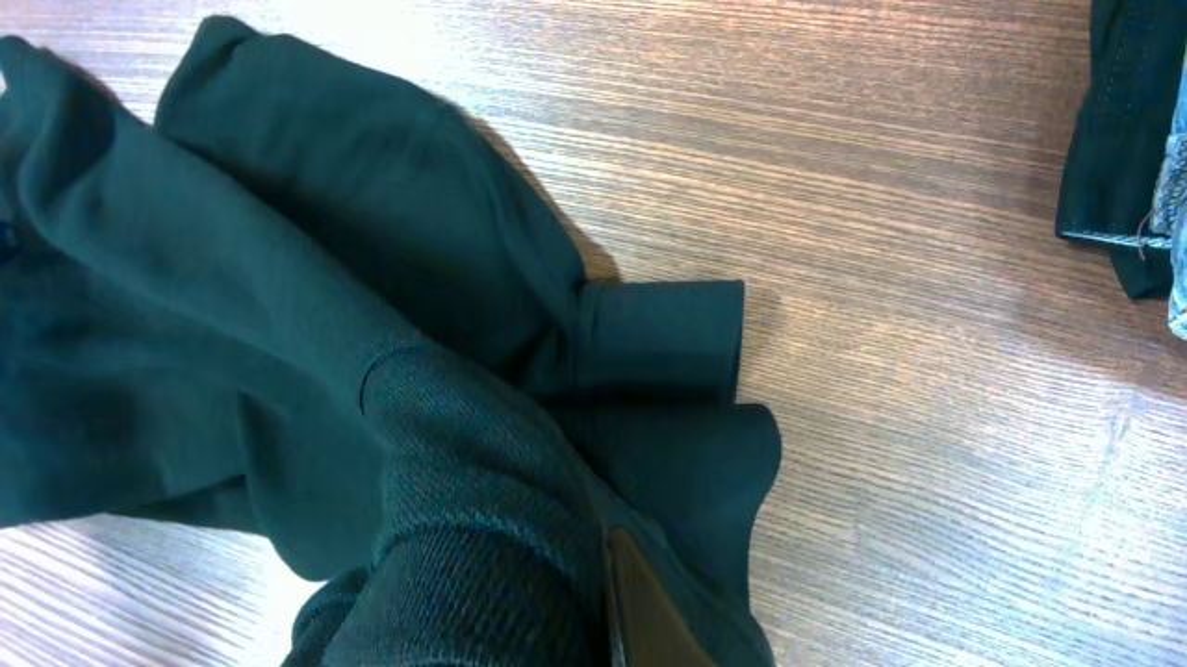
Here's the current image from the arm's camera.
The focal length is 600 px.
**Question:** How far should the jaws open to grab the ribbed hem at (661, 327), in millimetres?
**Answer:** roughly 65 millimetres

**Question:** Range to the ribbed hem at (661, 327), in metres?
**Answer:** The depth is 0.254 metres.

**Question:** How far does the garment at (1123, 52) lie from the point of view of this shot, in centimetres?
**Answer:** The garment at (1123, 52) sits about 20.5 centimetres away.

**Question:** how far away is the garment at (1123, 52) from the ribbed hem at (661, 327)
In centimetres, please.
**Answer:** That's roughly 18.6 centimetres.

